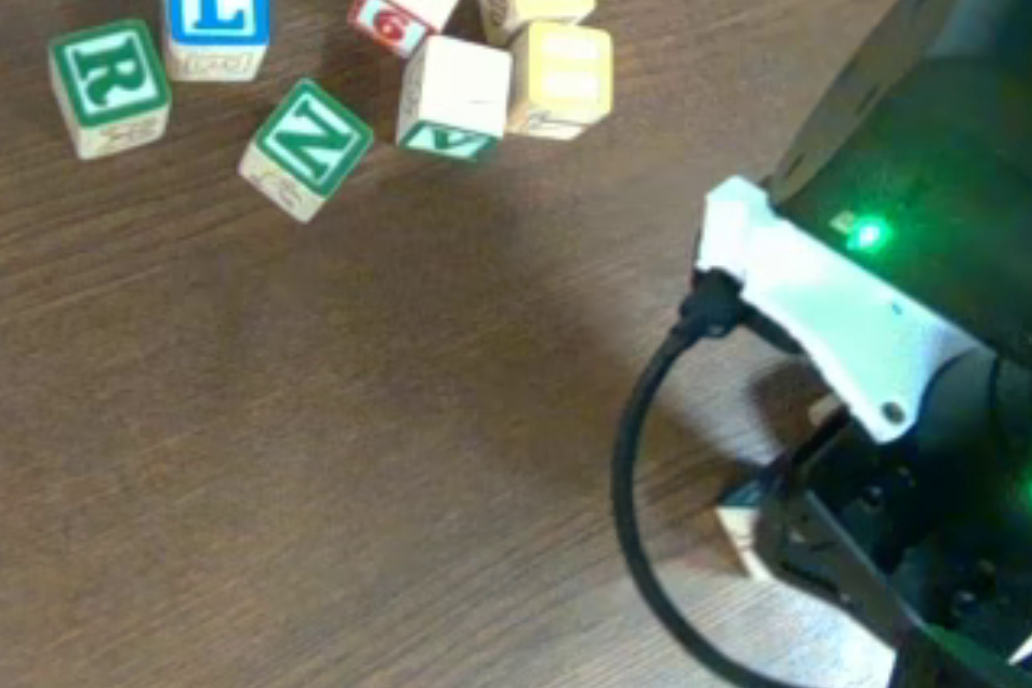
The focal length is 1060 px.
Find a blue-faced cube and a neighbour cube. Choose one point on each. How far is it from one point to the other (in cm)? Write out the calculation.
Blue-faced cube: pixel (219, 4), depth: about 33.3 cm
Neighbour cube: pixel (313, 141), depth: about 33.4 cm
Difference across the image: about 5.2 cm
Depth difference = 33.4 - 33.3 = 0.1 cm
Straight-line distance = sqrt(difference across the image^2 + depth difference^2) = sqrt(5.2^2 + 0.1^2) = 5.2 cm
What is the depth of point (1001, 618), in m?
0.259
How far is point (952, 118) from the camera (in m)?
0.174
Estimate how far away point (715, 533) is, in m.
0.382
